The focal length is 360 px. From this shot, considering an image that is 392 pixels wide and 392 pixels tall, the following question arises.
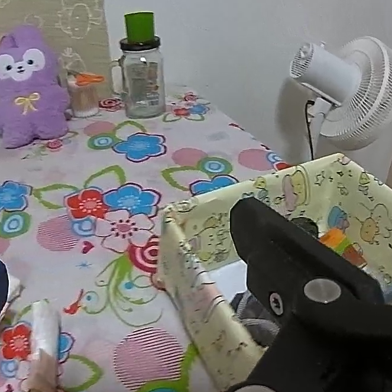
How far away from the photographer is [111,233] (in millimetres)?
400

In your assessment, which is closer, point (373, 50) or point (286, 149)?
point (373, 50)

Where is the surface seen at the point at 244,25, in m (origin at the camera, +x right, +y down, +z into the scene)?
(0.121, -0.393, 0.779)

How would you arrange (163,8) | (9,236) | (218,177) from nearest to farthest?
(9,236) < (218,177) < (163,8)

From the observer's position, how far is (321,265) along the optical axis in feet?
0.240

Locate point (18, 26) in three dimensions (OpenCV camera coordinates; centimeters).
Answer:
(-33.3, -31.5, 57.4)

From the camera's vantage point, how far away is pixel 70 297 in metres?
0.324

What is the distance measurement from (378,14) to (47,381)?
1200 mm

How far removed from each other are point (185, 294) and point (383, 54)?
2.385 feet

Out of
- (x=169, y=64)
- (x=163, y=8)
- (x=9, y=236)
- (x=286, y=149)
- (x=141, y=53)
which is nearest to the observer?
(x=9, y=236)

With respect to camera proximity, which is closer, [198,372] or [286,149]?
[198,372]

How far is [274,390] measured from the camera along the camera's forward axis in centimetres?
4.8

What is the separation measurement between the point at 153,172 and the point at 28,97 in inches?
10.03

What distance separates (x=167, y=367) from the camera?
27.1cm

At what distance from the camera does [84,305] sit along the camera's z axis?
319 mm

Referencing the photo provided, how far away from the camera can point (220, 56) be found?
2.621 feet

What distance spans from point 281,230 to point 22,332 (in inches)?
11.44

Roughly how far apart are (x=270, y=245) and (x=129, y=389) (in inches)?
8.99

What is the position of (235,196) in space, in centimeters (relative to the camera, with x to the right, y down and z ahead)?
(3.3, 0.0, 30.2)

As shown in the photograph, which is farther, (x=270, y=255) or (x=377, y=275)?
(x=377, y=275)

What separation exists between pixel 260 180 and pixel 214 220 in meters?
0.052

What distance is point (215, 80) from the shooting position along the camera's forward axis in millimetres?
828

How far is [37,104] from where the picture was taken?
1.802ft
